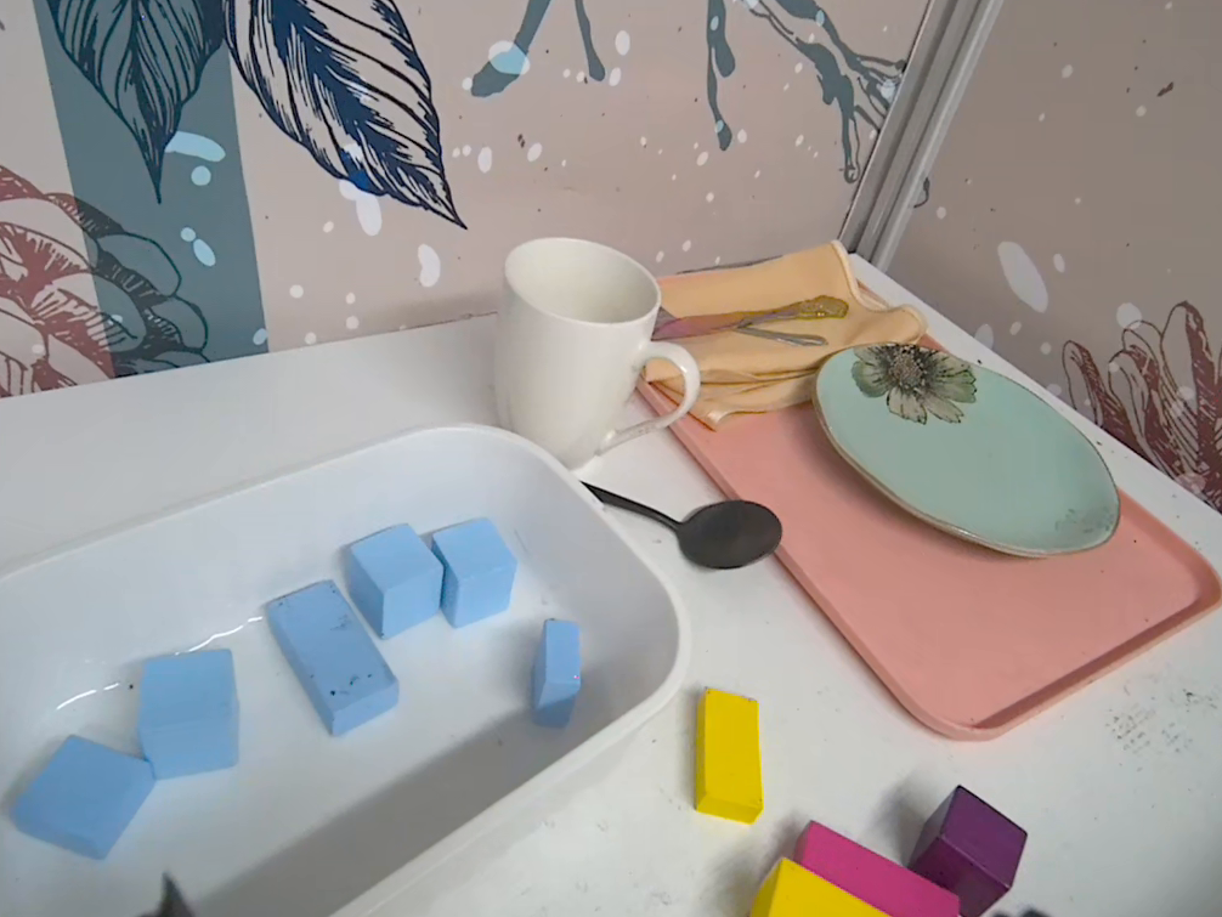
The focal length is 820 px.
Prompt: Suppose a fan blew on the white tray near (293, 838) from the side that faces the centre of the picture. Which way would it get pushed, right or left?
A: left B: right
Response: A

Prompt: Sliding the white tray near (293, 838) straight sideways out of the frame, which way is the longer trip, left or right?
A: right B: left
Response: A

